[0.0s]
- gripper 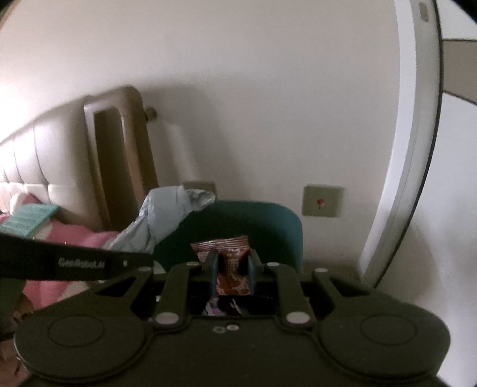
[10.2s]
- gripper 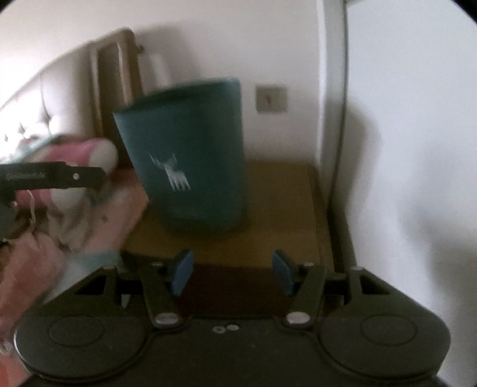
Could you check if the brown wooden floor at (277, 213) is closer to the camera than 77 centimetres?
yes
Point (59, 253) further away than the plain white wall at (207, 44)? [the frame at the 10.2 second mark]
no
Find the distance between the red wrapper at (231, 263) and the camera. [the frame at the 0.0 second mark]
That's 12.9 centimetres.
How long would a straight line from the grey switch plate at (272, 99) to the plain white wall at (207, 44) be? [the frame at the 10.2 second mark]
Just about 24.0 centimetres.
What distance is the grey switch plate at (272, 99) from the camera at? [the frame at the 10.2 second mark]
Roughly 57.2 centimetres.
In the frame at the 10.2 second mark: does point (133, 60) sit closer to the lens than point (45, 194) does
no
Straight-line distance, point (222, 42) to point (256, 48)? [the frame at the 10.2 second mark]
Estimated: 9.4 centimetres.
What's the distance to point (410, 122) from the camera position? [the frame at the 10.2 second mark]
That's 20.4 centimetres.
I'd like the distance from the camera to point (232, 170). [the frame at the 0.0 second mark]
Point (232, 170) sits about 48.4 centimetres away.
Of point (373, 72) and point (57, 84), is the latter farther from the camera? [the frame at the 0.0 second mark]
yes
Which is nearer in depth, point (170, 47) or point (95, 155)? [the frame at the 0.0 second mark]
Point (170, 47) is closer to the camera.
